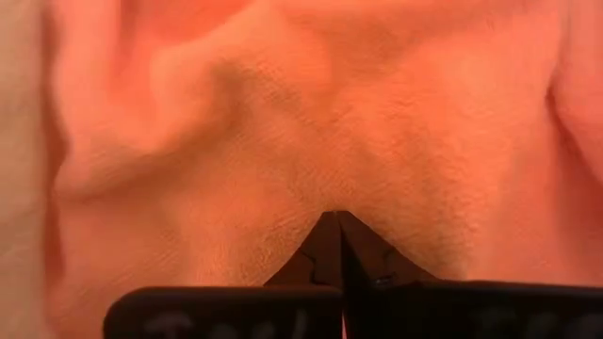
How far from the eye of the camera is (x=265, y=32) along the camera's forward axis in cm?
10.6

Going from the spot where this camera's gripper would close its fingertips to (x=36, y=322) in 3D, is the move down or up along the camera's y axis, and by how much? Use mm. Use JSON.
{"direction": "down", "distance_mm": 33}

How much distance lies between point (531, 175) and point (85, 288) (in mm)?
158

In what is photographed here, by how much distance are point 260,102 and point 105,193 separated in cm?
6.2

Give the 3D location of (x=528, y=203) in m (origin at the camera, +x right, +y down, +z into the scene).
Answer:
(0.079, 0.011, 0.105)

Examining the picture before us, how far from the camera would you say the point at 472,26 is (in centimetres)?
10.6

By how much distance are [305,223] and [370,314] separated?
0.043m

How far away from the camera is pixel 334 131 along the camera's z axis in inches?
4.18

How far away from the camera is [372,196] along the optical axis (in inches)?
4.08

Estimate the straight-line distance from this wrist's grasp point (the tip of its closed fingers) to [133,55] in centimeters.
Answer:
9.5

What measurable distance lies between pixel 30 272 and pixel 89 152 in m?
0.048

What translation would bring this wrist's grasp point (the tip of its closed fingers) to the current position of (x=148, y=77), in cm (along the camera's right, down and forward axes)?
(-6.5, -5.2, 0.0)

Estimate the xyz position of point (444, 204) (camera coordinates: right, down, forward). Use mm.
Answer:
(46, 11, 97)

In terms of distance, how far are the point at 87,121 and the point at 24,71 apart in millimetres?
32

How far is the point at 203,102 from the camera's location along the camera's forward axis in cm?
10.4

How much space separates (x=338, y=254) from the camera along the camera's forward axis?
0.074 metres

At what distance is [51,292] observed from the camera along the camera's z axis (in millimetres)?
106

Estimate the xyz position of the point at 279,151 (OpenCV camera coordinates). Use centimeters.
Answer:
(-0.7, -0.7, 10.7)

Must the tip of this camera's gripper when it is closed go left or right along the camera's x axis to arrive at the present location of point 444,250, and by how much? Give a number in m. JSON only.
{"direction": "right", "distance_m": 0.036}

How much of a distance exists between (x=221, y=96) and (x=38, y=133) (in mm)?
67

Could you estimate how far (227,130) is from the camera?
0.108m

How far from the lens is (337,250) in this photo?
0.076 metres
